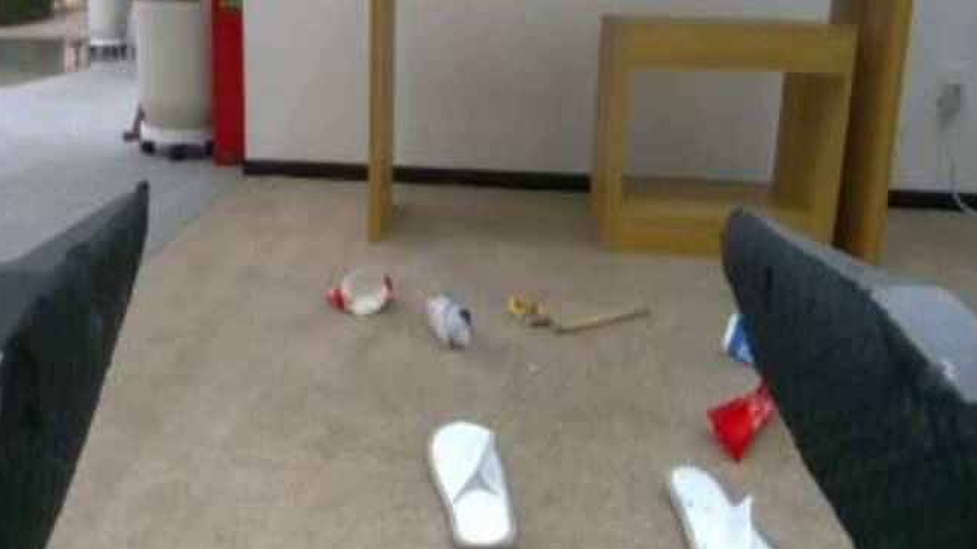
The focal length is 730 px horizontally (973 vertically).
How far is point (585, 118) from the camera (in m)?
2.440
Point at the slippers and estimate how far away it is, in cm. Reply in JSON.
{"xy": [471, 484], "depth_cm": 98.1}
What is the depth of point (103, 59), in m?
5.901
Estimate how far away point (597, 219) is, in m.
2.107
